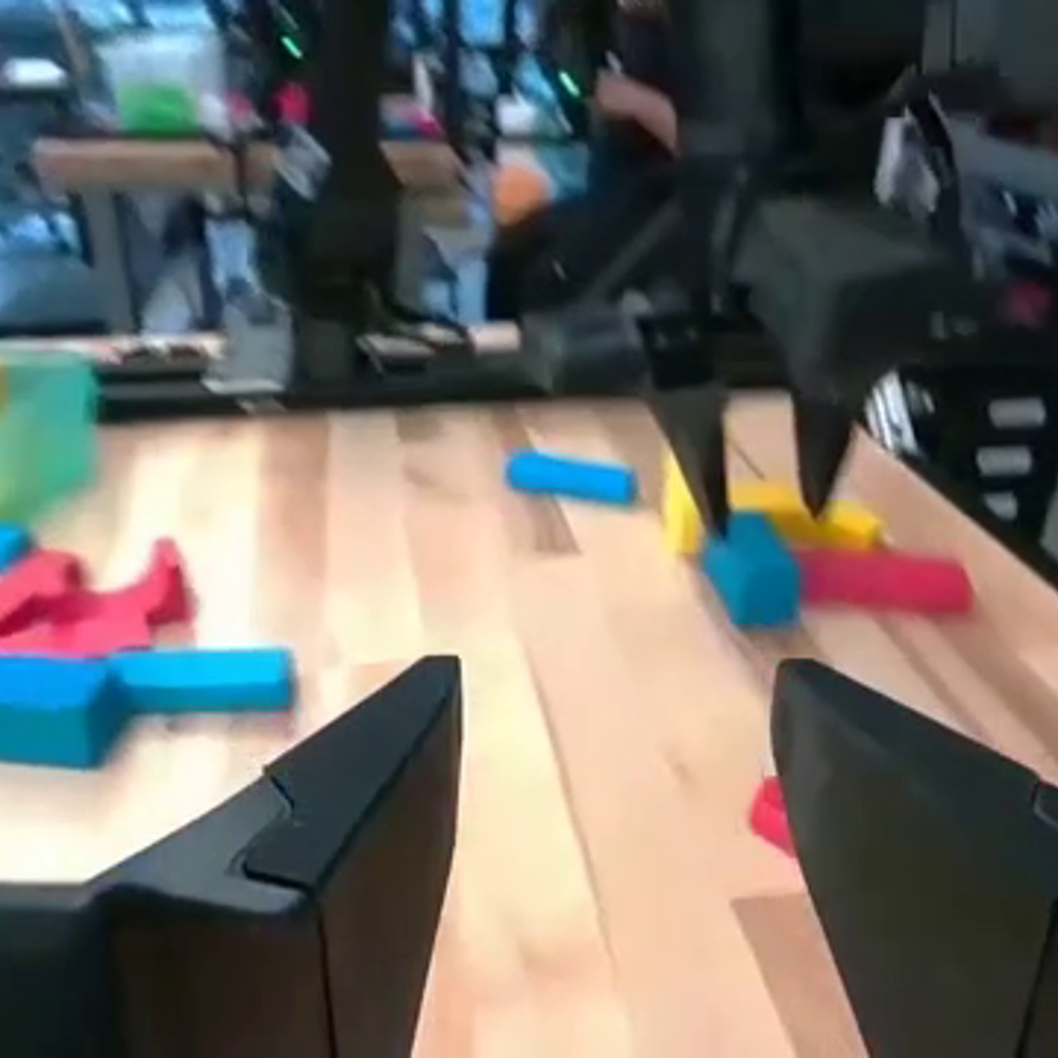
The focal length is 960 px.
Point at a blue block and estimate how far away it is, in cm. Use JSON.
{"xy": [22, 709], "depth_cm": 34.1}
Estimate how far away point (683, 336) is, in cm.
34.3
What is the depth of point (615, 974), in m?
0.284
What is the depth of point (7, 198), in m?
4.160
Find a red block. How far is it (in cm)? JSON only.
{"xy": [886, 577], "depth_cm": 46.3}
